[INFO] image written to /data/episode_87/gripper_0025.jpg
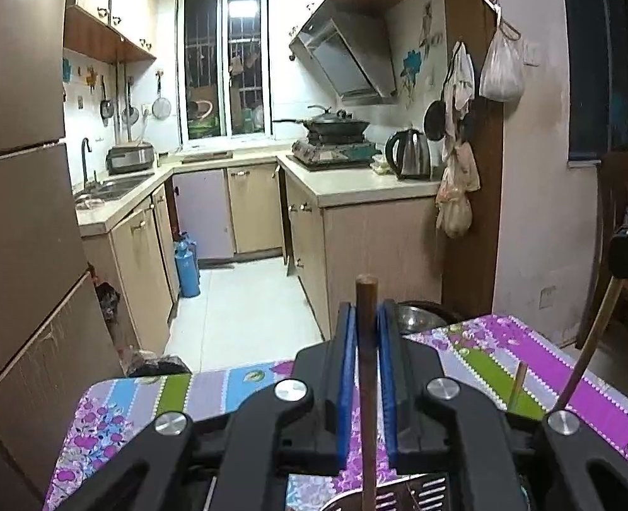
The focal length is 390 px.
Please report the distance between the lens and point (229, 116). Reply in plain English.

Roughly 3.11 metres from the viewpoint.

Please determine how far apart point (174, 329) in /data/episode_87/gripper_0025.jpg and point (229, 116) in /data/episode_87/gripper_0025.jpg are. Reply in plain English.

approx 1.89 metres

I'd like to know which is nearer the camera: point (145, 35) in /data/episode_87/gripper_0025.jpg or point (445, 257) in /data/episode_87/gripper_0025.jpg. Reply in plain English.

Point (445, 257) in /data/episode_87/gripper_0025.jpg, by the look of it.

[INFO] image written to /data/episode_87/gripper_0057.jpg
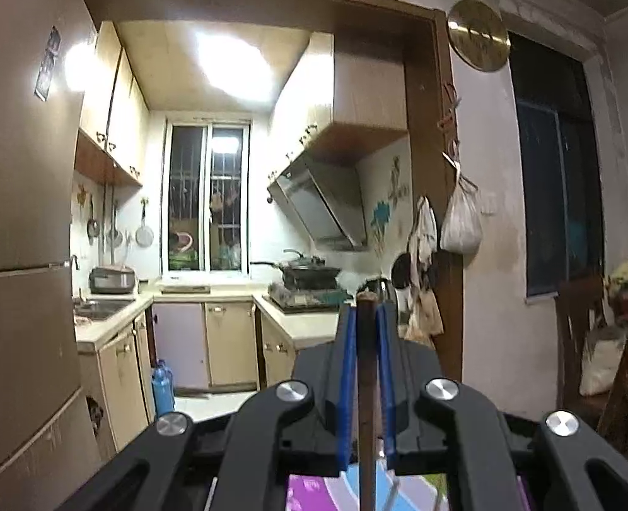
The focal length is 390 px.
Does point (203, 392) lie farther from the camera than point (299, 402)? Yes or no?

Yes.

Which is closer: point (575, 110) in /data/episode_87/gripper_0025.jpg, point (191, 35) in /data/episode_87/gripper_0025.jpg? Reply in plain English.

Point (575, 110) in /data/episode_87/gripper_0025.jpg is in front.

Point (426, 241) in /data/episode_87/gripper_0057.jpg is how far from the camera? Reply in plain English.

Looks like 1.42 metres.

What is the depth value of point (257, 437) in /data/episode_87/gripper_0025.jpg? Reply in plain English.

Estimated at 0.07 metres.

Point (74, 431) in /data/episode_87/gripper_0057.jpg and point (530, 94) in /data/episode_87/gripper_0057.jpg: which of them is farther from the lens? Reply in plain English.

Point (530, 94) in /data/episode_87/gripper_0057.jpg lies farther out.

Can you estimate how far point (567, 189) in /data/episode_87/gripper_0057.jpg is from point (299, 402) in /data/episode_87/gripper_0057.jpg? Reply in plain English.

They're about 2.12 metres apart.

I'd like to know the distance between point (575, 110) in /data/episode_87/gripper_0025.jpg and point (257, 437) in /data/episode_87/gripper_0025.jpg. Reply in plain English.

Around 1.71 metres, point to point.

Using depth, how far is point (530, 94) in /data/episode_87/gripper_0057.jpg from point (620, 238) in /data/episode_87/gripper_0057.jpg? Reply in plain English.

Approximately 1.03 metres.

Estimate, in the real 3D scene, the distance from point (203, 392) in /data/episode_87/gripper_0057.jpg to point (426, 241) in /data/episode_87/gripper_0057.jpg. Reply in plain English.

Looks like 2.23 metres.

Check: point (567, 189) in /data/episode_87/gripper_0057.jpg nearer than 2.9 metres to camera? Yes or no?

Yes.

